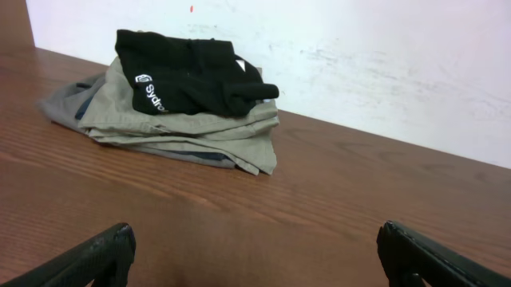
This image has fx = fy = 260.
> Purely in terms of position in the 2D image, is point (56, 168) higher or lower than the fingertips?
higher
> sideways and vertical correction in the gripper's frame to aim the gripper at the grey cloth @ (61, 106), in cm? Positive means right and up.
(-28.4, -4.2)
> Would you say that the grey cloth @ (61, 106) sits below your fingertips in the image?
no
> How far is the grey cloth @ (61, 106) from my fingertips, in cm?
40.6
